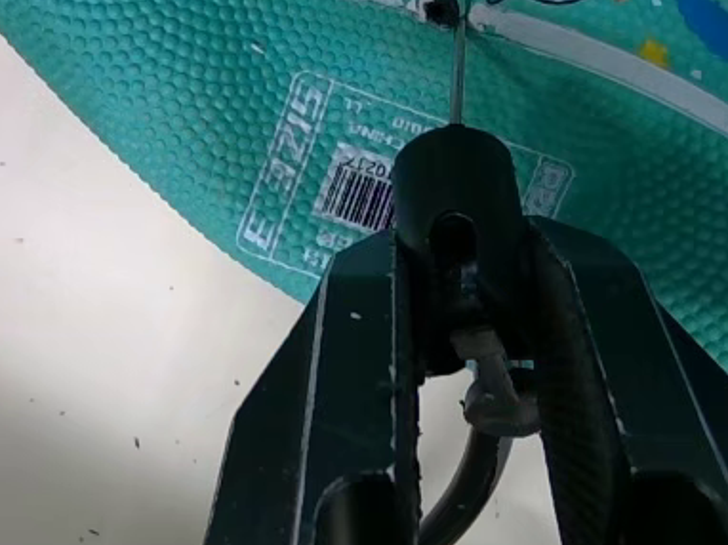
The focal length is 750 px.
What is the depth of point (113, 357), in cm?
21.4
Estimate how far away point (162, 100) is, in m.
0.124
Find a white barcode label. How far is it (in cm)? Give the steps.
Location: (357, 189)
Endpoints: (350, 224), (371, 153)
Apparent size = √((371 - 350)² + (224 - 153)²) = 74 px
Actual size ≈ 1.3 cm
Distance from the camera = focal length × actual size / apparent size = 750 × 1.3 / 74 = 13.2 cm
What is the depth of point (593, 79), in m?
0.110
